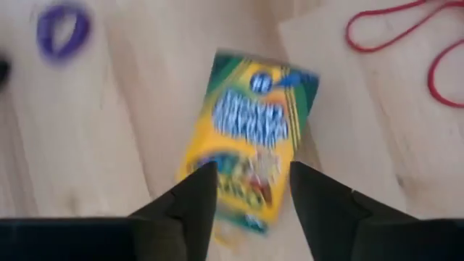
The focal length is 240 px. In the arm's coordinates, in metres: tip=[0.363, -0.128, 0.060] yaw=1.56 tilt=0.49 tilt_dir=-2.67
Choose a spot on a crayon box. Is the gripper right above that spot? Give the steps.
Crayon box: at (249, 138)
Spot straight below the gripper: (265, 167)
Error right in the picture ≈ -0.009 m
Error up in the picture ≈ 0.019 m
Picture right, in the arm's axes = (cos(yaw), sin(yaw)) = (cos(1.56), sin(1.56)) = (0.011, 1.000)
Picture up, in the arm's axes = (-sin(yaw), cos(yaw)) = (-1.000, 0.011)
Move = error right * picture right + error up * picture up = -0.009 * (0.011, 1.000) + 0.019 * (-1.000, 0.011) = (-0.019, -0.009) m
Target = tip + move = (0.363, -0.128) + (-0.019, -0.009) = (0.344, -0.137) m
Distance to move = sqrt((-0.019)^2 + (-0.009)^2) = 0.021 m
Lined up (within 0.02 m)? 0.021 >= 0.02, so no
